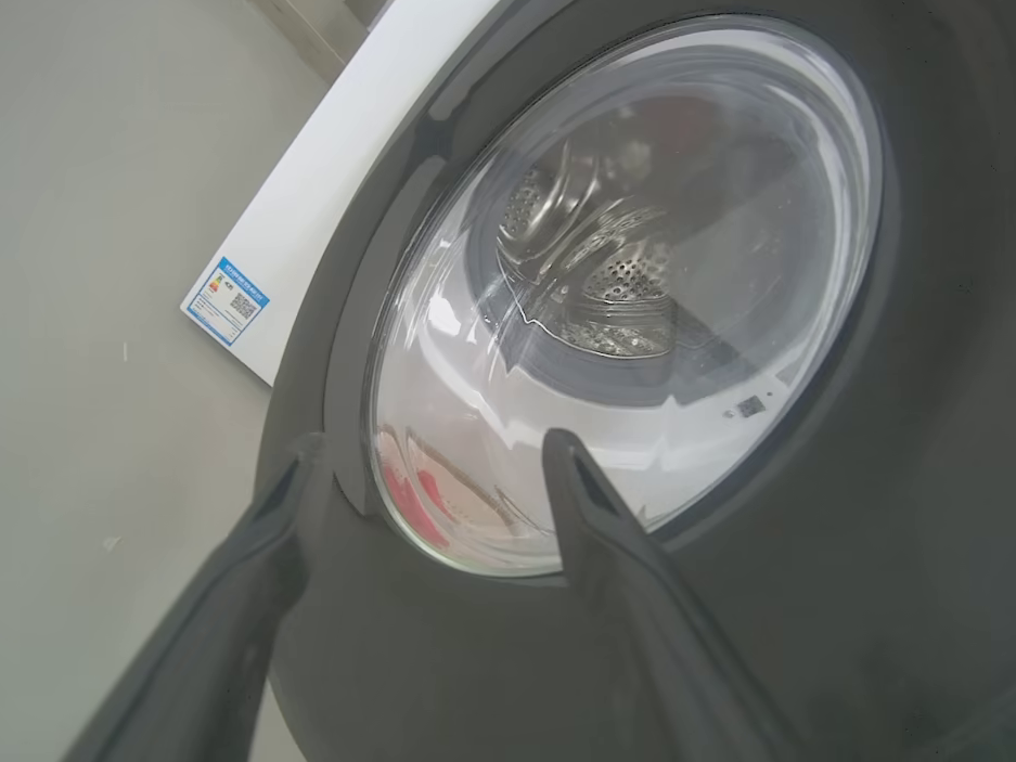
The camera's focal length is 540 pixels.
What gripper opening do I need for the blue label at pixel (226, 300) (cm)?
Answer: The blue label at pixel (226, 300): about 7.6 centimetres.
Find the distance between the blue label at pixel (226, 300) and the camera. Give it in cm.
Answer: Its depth is about 66.4 centimetres.
